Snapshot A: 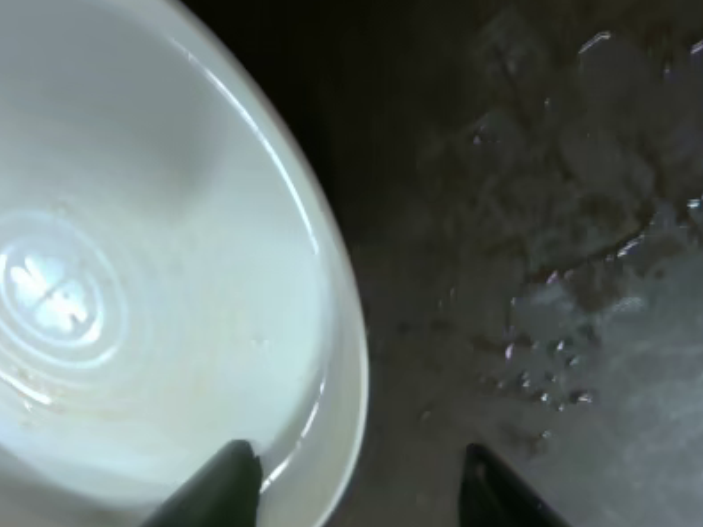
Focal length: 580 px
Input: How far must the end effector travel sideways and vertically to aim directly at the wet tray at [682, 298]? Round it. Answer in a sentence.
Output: 7 cm to the right and 1 cm up should do it.
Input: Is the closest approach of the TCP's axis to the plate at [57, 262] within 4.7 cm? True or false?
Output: False
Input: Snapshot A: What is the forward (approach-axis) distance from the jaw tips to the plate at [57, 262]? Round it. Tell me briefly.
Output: 7 cm from the fingertips.
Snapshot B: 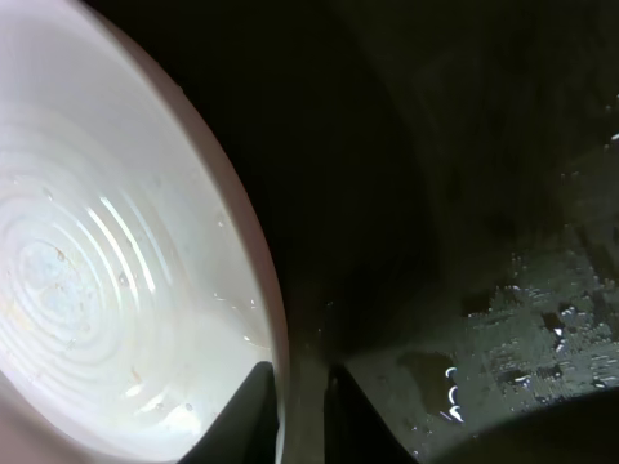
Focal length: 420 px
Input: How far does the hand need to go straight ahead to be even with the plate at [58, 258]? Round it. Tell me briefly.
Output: Approx. 4 cm.
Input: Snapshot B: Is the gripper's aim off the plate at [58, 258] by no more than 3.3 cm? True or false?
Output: False
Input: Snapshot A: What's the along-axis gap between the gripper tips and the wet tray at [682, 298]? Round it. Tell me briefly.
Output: 4 cm forward.
